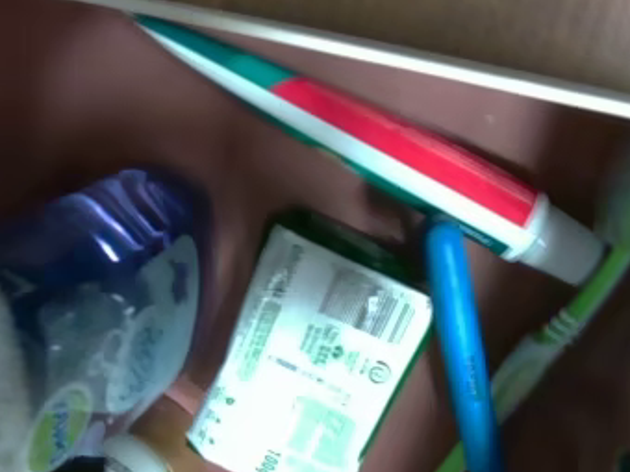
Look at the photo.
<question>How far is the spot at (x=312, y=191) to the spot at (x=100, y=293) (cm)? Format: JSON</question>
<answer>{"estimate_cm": 7.4}</answer>
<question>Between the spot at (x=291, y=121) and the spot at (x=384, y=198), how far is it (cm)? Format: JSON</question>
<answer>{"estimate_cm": 4.3}</answer>
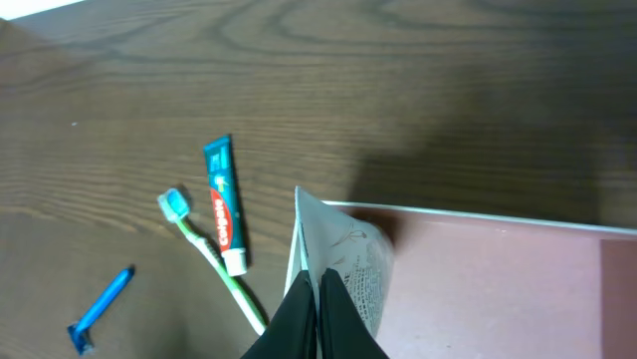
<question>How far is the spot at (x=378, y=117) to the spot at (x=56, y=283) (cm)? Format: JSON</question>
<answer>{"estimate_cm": 46.3}</answer>
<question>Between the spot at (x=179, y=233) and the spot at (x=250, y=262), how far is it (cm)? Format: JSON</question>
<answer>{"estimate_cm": 9.8}</answer>
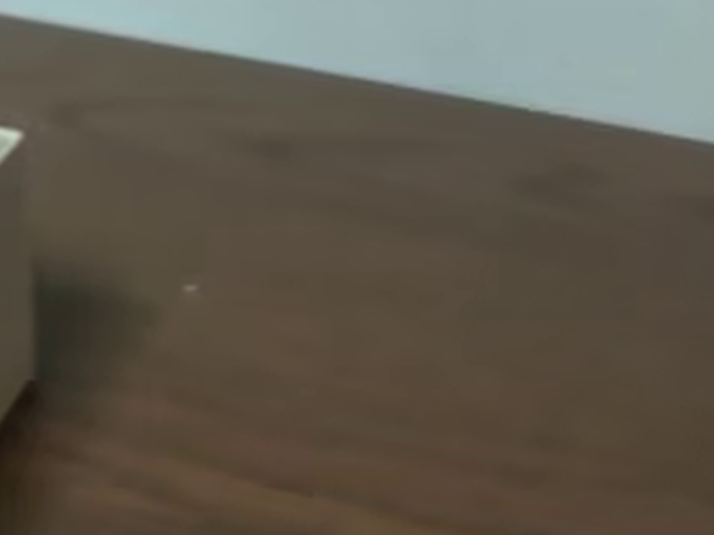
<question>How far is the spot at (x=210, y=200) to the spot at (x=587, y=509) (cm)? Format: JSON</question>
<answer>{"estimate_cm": 22.6}</answer>
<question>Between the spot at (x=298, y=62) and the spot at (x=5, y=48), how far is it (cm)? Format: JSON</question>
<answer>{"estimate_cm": 16.1}</answer>
